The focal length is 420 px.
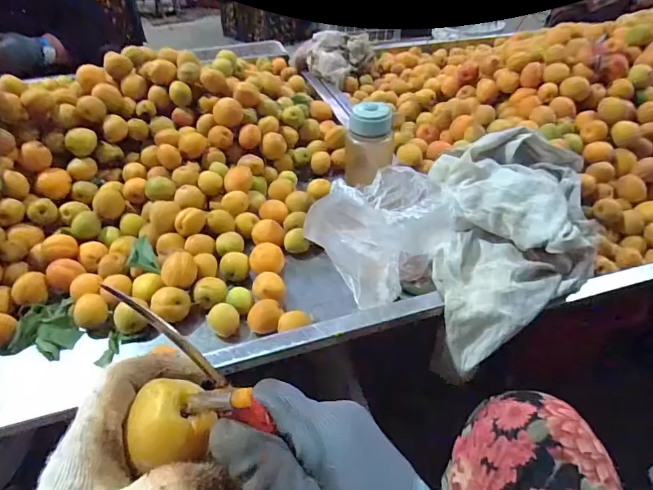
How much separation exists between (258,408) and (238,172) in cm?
60.2

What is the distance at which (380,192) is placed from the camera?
2.032 ft

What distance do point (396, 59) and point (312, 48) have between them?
11.10 inches

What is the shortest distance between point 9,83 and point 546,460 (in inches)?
36.12

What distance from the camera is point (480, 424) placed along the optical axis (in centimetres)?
42.8

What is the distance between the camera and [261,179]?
79.5 cm

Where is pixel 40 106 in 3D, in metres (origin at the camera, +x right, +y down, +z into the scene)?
(-0.494, -0.239, 0.716)

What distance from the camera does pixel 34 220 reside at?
0.66 metres

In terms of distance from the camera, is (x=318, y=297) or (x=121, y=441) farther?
(x=318, y=297)

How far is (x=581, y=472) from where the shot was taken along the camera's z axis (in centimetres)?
36.7

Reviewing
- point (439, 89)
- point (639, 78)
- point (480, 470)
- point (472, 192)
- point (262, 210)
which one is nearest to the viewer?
point (480, 470)

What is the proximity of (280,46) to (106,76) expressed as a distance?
131.8cm

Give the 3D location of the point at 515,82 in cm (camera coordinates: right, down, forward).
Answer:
(39.0, -33.5, 86.3)

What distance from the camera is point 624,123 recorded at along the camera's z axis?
751 millimetres

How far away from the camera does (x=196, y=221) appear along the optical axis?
2.199ft

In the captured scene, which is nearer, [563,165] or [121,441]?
[121,441]

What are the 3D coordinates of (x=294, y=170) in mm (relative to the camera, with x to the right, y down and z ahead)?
(-66, -154, 856)

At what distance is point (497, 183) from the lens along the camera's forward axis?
587 mm

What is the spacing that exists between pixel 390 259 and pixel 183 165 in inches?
17.58

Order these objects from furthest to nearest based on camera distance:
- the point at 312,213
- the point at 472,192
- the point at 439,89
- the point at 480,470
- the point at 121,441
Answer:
the point at 439,89 → the point at 472,192 → the point at 312,213 → the point at 480,470 → the point at 121,441

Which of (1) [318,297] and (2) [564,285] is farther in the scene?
(1) [318,297]

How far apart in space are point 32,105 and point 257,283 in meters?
0.52

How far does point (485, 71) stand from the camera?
91.0cm
